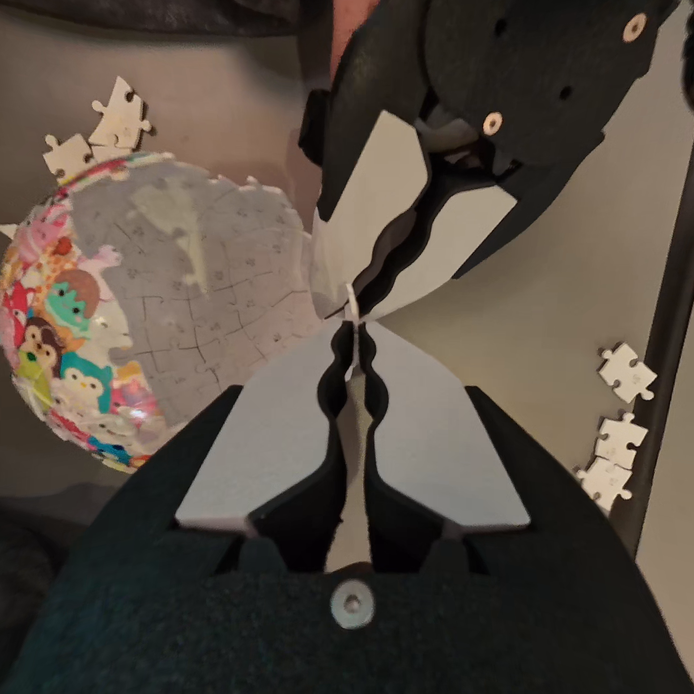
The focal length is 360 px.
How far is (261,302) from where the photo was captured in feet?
0.45

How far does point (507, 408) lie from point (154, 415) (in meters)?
0.20

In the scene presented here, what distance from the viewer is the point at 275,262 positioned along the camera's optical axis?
0.473 ft

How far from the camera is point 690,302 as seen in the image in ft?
0.73

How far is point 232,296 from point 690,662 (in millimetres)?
383

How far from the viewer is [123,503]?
66mm

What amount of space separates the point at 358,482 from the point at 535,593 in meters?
0.19

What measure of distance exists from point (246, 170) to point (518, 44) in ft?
0.53

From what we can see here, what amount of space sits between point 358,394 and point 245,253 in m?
0.13

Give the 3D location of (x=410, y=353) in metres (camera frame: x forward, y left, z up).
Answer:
(0.107, -0.019, -0.002)

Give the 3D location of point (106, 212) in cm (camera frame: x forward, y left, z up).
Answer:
(10.1, 6.5, 3.6)

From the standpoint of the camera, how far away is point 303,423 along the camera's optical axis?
82 mm

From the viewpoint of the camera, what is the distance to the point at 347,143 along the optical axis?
0.380 feet

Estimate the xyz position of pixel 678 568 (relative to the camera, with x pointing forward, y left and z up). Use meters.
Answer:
(0.235, -0.225, -0.151)

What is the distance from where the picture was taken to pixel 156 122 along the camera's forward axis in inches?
8.62

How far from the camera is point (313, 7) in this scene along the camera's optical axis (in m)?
0.21

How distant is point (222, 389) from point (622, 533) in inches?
10.91

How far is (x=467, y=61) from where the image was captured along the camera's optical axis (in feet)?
0.33
